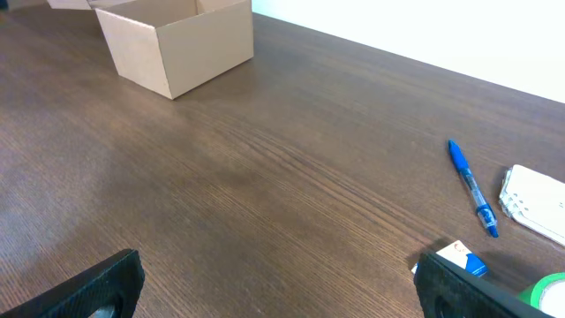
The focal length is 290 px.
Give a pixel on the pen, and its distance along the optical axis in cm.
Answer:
(473, 187), 31.1 cm

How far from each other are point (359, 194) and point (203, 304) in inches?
7.24

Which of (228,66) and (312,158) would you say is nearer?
(312,158)

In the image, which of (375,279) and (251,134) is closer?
(375,279)

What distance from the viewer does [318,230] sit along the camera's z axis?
0.27m

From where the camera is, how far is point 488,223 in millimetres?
276

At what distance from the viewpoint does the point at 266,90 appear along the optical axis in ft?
1.50

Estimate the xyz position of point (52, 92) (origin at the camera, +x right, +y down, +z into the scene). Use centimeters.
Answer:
(-34.4, -10.0, 42.9)

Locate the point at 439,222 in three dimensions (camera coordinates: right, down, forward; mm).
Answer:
(159, 64, 284)

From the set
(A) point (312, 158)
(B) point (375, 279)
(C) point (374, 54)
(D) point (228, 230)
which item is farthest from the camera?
(C) point (374, 54)

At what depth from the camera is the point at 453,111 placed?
1.428ft

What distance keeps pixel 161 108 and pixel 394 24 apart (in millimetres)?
467

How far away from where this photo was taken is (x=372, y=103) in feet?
1.46

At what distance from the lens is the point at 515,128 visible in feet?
1.34

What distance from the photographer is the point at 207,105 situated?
42.0 cm

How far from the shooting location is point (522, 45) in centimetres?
46.4

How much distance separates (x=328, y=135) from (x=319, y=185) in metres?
0.09

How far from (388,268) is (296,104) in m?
0.27
